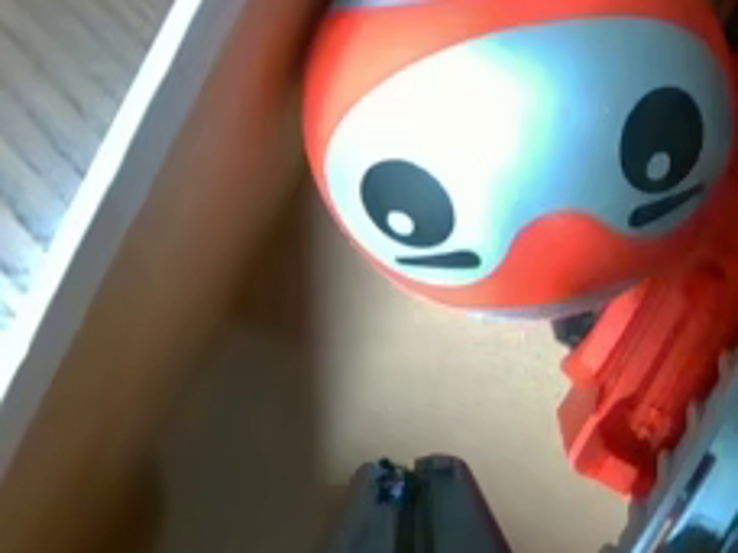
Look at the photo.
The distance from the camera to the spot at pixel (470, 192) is 4.6 inches.
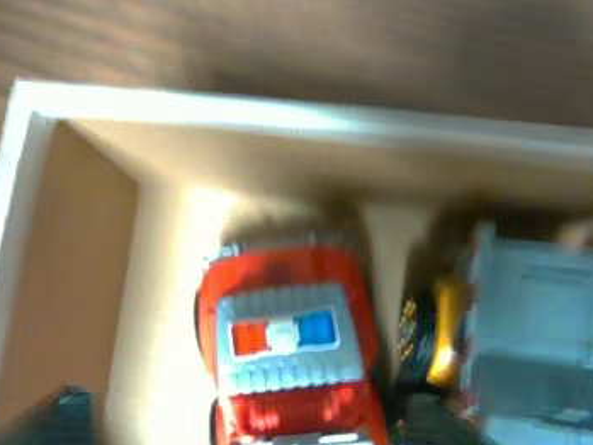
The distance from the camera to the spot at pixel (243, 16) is 9.7 inches.
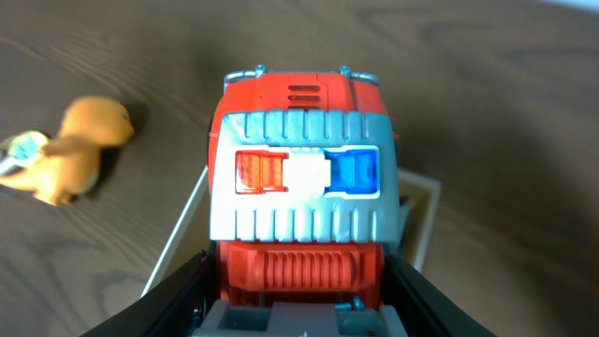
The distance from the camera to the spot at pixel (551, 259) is 11.7 inches.
